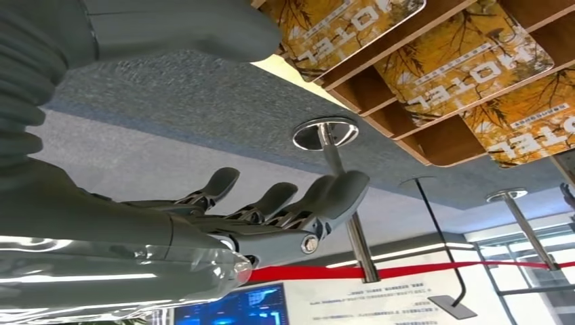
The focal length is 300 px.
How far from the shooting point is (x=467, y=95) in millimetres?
142

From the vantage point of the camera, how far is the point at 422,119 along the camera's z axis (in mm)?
153

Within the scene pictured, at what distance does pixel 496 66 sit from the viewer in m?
0.135

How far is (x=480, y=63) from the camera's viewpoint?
0.138 meters

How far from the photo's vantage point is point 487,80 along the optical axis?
0.137 meters

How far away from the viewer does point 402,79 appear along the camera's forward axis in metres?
0.157
